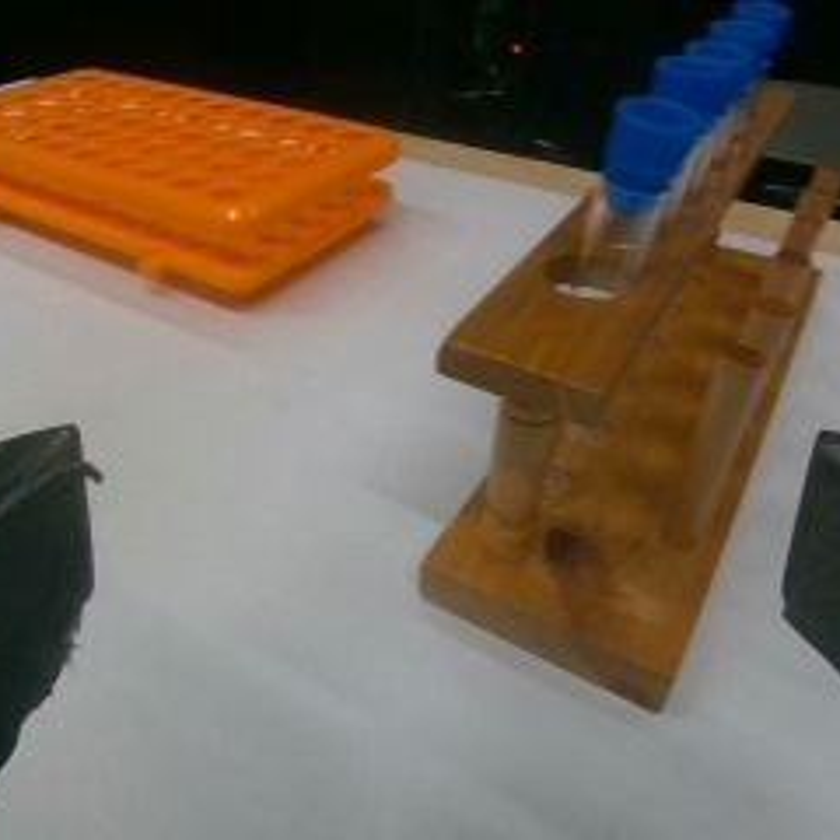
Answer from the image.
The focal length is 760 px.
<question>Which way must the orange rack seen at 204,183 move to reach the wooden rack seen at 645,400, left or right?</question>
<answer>Right</answer>
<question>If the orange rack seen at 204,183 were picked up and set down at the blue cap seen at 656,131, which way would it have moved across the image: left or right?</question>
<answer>Right</answer>
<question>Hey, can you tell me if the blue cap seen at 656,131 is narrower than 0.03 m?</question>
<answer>Yes</answer>
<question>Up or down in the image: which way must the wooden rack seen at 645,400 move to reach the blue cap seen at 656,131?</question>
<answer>Up</answer>
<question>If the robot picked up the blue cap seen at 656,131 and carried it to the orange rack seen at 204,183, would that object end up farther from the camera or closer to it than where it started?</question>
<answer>Farther</answer>
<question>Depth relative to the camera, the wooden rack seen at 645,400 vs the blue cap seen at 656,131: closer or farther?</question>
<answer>Farther</answer>
